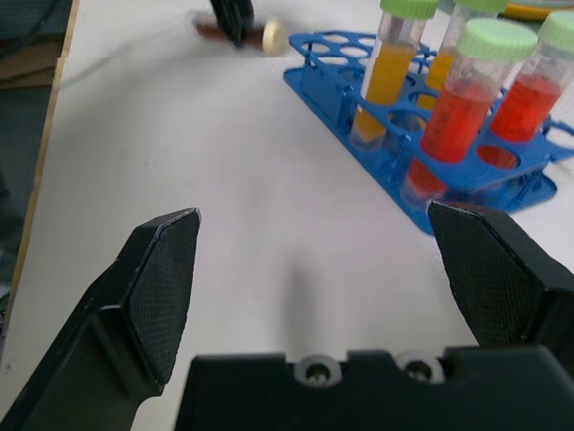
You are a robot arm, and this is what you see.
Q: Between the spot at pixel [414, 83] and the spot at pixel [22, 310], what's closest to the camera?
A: the spot at pixel [22, 310]
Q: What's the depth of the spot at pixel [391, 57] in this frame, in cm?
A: 23.2 cm
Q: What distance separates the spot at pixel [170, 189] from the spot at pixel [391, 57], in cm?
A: 16.9 cm
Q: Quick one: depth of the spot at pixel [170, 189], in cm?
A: 23.0 cm
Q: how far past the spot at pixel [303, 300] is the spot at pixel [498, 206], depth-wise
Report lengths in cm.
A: 5.8 cm
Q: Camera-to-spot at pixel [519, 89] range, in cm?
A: 22.4 cm
